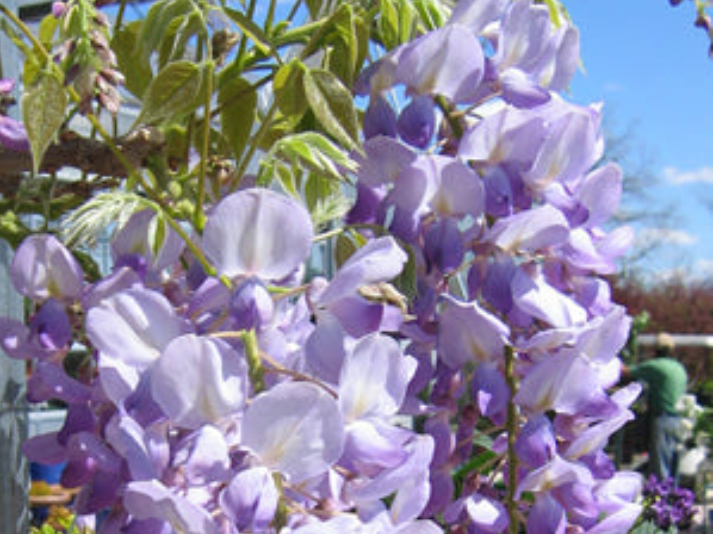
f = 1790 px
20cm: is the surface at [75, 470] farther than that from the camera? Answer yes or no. Yes
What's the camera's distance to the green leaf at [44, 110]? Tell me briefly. Estimated at 38.4cm.
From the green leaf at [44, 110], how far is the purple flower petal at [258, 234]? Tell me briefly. Looks like 6.2cm.
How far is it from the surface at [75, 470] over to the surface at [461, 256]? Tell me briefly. Just about 9.6cm.
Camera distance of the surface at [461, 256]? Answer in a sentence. I'd estimate 38.8cm.
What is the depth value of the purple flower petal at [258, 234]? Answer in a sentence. The depth is 35.6cm.
